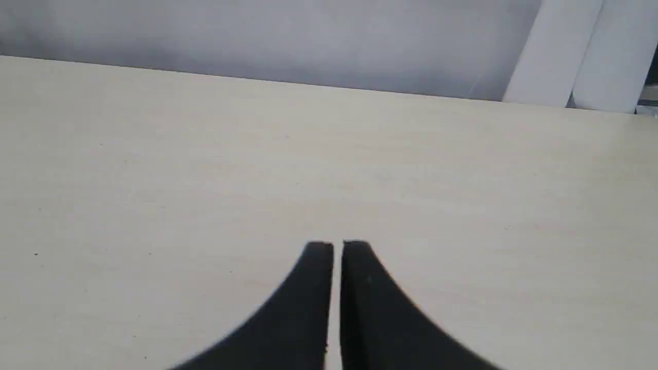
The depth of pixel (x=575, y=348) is 329 mm.
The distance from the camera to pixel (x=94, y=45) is 692 mm.
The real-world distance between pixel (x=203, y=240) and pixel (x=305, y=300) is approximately 315 mm.
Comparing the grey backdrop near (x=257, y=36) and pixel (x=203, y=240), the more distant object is the grey backdrop near (x=257, y=36).
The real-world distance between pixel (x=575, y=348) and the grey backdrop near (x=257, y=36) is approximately 561 mm.
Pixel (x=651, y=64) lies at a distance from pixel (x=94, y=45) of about 899 mm.
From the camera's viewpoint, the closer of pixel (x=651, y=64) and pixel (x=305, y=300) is pixel (x=305, y=300).
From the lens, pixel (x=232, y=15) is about 667 mm away.
